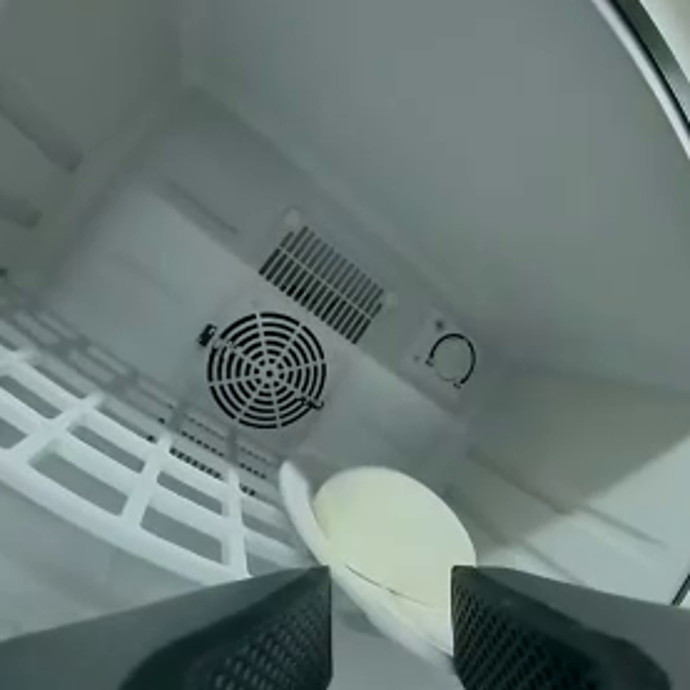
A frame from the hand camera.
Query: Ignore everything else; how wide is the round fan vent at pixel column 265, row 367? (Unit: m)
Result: Roughly 0.083 m.
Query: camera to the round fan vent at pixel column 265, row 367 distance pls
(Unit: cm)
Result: Roughly 24.8 cm.
